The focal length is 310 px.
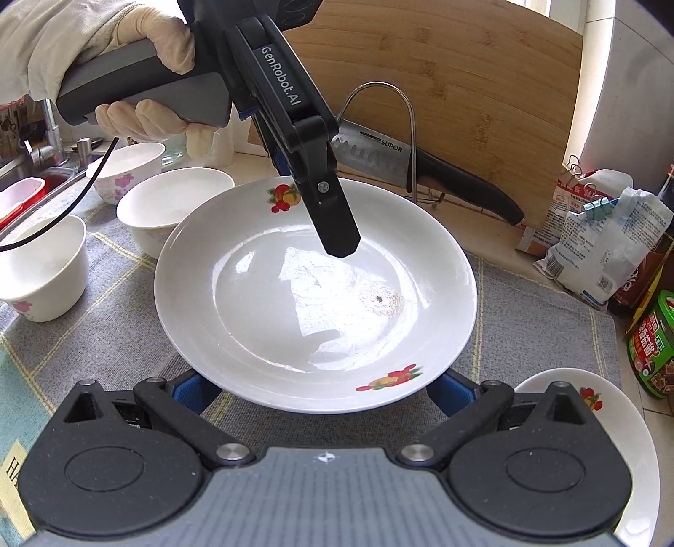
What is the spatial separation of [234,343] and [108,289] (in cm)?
17.5

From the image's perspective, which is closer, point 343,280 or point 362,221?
point 343,280

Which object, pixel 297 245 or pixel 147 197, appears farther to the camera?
pixel 147 197

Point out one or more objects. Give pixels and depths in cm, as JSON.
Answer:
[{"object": "wooden board", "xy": [463, 83], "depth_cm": 24.7}]

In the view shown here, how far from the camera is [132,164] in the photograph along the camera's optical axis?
35.6 centimetres

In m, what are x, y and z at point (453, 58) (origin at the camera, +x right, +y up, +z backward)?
(0.131, 0.237, -0.238)

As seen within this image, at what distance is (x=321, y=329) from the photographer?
15.8cm

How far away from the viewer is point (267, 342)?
149mm

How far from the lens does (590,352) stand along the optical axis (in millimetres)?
220

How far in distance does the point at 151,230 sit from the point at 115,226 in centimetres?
12.2

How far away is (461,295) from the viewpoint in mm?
149

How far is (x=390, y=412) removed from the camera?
18.2 cm

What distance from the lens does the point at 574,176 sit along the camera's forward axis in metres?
0.27

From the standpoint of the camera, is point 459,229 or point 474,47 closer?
point 474,47

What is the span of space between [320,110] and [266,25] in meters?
0.05

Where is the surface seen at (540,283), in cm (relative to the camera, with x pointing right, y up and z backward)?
(23.2, 0.6, -28.4)

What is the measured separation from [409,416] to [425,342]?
6.7cm

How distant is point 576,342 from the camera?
9.08 inches
